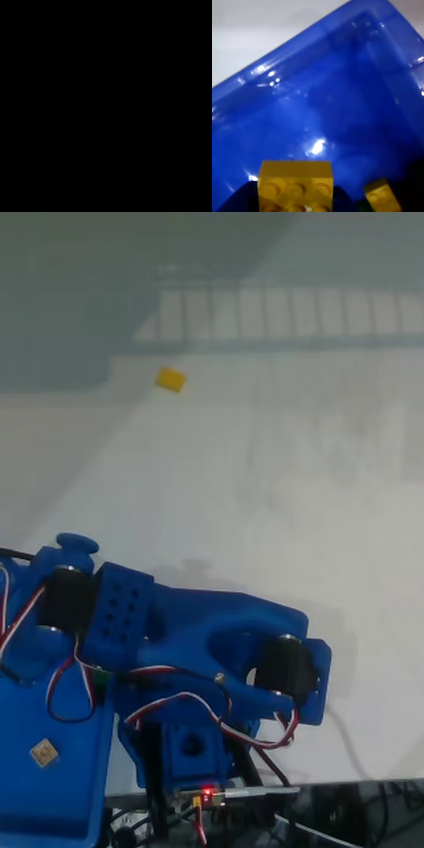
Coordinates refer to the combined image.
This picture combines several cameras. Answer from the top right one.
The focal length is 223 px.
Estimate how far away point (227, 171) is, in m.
0.187
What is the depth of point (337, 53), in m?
0.164
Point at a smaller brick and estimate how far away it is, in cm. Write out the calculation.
Location: (385, 198)
Edges: (372, 208), (395, 196)
Span in pixels = sqrt((395 - 372)**2 + (208 - 196)**2) = 26 px
Real span ~ 1.8 cm
Distance = focal length * real span / span in pixels = 223 * 1.8 / 26 = 15.4 cm
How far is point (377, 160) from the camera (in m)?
0.165
